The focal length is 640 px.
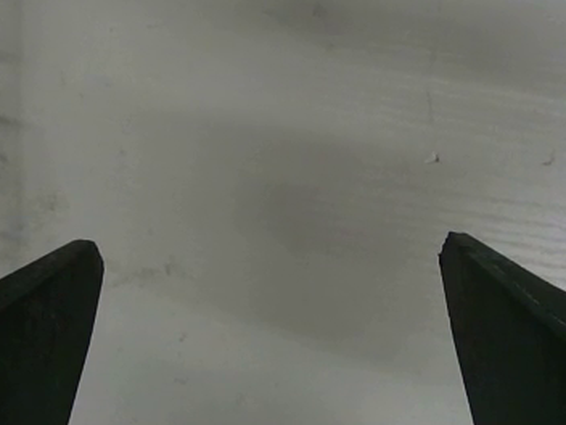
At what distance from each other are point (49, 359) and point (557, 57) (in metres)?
0.172

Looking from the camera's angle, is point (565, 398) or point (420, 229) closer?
point (565, 398)

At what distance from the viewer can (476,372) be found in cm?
12.5

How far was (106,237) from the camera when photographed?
11.38 inches

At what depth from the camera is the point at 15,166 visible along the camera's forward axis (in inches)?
11.55

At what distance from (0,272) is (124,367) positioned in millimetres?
79

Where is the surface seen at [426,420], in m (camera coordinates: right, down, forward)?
(0.059, 0.085, 0.265)

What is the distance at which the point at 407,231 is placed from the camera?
238 mm

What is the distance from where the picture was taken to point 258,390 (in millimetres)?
289

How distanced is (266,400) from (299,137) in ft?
0.404

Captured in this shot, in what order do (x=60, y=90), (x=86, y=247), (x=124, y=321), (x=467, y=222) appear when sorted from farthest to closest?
(x=124, y=321), (x=60, y=90), (x=467, y=222), (x=86, y=247)

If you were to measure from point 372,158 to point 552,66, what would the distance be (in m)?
0.069

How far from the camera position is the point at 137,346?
1.003ft

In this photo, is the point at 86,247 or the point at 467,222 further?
the point at 467,222

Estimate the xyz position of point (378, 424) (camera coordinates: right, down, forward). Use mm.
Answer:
(40, 89, 273)

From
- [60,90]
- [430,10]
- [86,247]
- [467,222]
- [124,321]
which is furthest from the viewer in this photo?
[124,321]

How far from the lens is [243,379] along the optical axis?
29.0 cm

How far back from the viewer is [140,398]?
31.7 centimetres

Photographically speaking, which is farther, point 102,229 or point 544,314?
point 102,229

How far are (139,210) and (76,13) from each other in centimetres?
8.6

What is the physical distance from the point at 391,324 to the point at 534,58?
0.114 meters

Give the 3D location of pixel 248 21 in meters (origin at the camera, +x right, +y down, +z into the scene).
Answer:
(-0.013, -0.070, 0.231)

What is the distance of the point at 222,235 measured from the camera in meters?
0.267
